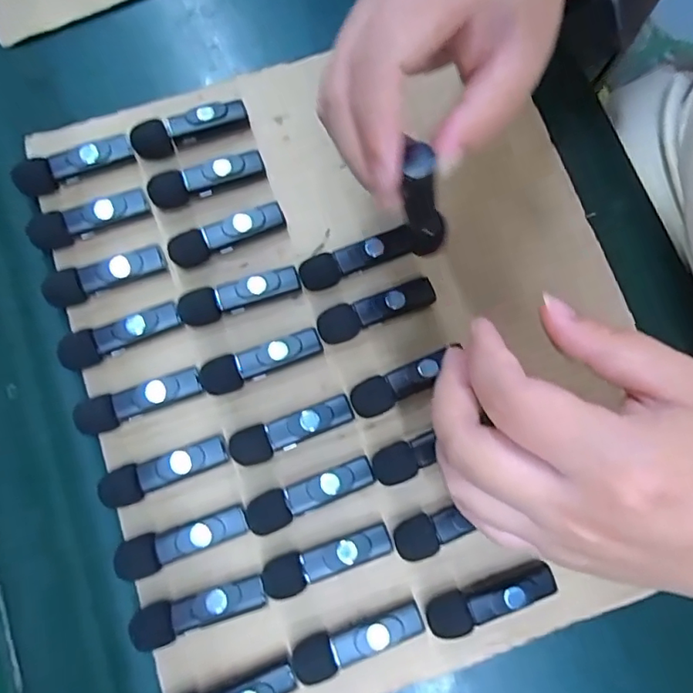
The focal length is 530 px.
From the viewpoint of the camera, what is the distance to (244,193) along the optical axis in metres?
0.306

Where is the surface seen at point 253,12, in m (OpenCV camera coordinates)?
(-0.058, -0.209, 0.331)

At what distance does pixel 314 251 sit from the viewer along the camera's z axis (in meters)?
0.303

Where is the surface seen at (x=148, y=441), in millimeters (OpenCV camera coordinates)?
(-104, 50, 277)

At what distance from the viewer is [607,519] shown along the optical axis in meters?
0.160

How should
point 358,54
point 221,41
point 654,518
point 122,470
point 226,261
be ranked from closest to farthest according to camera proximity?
1. point 654,518
2. point 358,54
3. point 122,470
4. point 226,261
5. point 221,41

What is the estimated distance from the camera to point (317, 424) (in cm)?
26.6

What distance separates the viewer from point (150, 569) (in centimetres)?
25.5

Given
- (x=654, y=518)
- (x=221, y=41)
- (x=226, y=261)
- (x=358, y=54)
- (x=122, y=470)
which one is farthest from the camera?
(x=221, y=41)

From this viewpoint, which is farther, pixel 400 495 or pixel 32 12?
pixel 32 12

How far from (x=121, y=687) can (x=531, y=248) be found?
31.6 centimetres

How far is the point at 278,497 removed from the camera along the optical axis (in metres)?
0.264

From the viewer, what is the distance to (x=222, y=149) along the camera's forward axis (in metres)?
0.315

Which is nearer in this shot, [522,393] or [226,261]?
[522,393]

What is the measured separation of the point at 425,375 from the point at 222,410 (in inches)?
4.33

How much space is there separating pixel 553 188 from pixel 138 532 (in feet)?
0.925

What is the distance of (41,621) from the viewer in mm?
275

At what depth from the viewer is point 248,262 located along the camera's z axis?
30.0 centimetres

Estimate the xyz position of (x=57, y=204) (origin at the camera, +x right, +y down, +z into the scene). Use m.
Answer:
(-0.167, -0.082, 0.305)

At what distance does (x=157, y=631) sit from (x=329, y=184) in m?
0.248

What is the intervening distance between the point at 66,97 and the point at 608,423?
0.338 meters

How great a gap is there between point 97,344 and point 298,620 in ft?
0.572

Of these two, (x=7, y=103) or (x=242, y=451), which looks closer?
(x=242, y=451)
